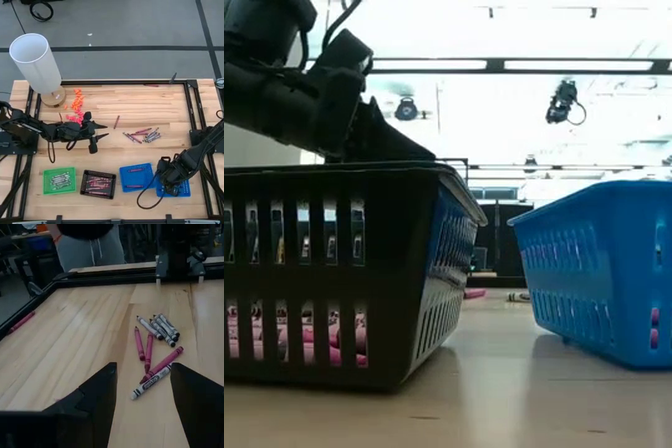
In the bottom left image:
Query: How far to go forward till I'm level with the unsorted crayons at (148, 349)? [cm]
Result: approximately 19.8 centimetres
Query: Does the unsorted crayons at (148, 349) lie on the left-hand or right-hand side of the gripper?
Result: right
